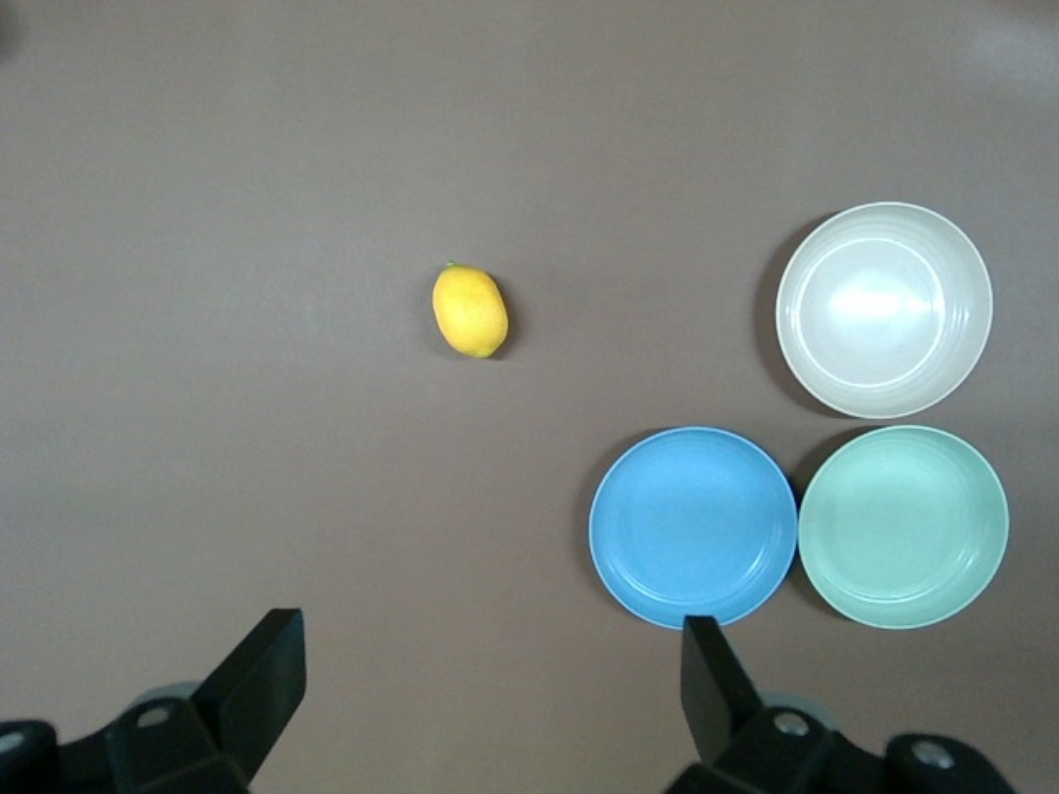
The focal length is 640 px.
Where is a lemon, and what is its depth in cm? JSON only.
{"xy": [469, 305], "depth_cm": 55.1}
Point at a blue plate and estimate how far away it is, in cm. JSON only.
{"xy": [692, 521], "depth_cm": 62.6}
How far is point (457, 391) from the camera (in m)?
0.627
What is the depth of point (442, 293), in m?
0.556
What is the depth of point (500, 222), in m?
0.611
